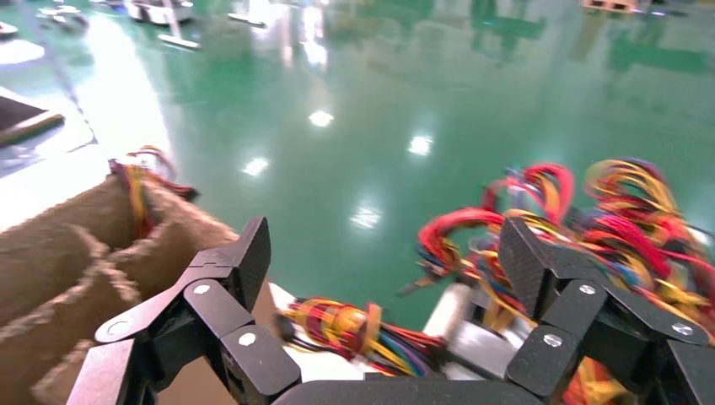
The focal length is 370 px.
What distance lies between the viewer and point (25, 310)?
17.49 inches

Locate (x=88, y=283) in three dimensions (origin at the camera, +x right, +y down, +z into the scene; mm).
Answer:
(-296, 84, 396)

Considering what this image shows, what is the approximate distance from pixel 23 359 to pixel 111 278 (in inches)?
4.28

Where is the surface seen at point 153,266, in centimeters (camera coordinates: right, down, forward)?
(-25.6, 7.4, 45.2)

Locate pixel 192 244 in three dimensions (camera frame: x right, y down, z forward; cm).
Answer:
(-21.7, 4.9, 47.5)

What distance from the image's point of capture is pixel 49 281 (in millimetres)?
454

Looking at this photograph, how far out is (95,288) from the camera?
402mm

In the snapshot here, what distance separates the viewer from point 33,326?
0.36 metres

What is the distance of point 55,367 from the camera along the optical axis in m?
0.40

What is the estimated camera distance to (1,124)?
4.788 feet

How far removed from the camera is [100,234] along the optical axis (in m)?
0.48

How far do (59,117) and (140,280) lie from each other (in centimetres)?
158.9

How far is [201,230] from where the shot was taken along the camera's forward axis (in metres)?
0.45

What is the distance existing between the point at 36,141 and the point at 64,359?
152.1 centimetres

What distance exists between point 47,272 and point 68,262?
0.02 m

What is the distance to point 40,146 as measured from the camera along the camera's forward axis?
1.47 m

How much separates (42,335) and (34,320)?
0.075ft
